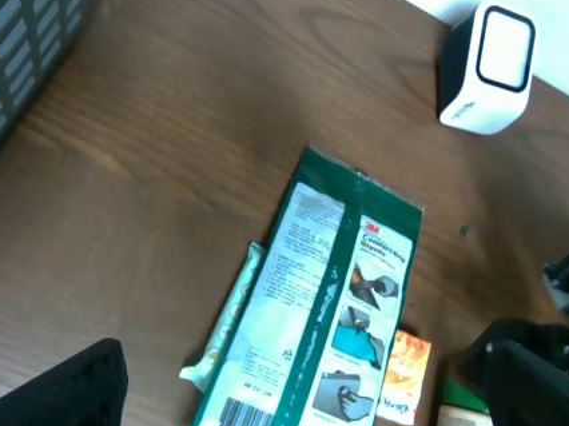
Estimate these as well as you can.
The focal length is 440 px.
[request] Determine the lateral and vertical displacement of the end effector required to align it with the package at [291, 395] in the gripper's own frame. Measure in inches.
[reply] left: 0.3 / down: 7.7
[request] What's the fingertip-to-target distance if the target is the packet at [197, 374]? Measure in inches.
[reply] 11.0
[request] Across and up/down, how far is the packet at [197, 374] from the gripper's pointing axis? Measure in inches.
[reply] left: 3.3 / down: 7.7
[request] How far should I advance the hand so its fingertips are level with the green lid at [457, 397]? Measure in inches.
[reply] 7.9
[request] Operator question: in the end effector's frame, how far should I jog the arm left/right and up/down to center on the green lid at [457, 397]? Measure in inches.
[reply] right: 5.4 / down: 9.7
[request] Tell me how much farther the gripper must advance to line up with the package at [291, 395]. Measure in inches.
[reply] 6.3
